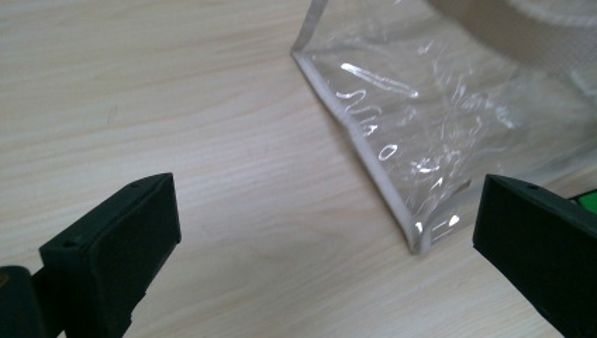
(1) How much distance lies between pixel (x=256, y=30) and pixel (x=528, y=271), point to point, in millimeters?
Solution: Around 284mm.
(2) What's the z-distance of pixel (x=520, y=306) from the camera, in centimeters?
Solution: Around 21.0cm.
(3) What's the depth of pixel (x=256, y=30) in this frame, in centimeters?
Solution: Around 28.8cm.
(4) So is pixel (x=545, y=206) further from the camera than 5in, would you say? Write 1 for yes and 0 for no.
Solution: 0
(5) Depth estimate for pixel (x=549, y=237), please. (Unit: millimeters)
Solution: Around 61mm.
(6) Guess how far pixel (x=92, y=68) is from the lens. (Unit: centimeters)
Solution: Around 24.8cm.
